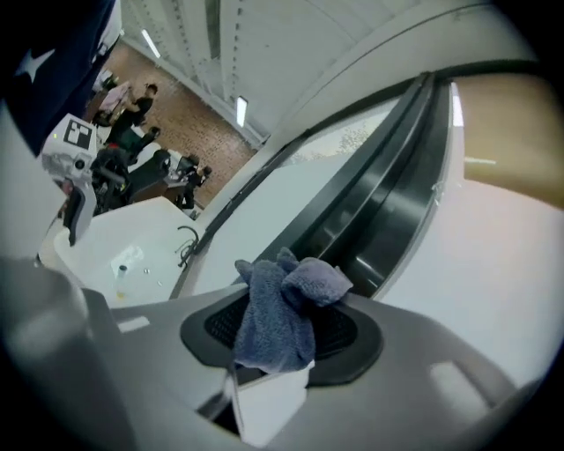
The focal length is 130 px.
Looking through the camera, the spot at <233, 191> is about 8.2 ft away.
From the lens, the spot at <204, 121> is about 9.6 ft away.
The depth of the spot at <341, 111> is 3.6 ft.
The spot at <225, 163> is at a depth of 11.3 ft.
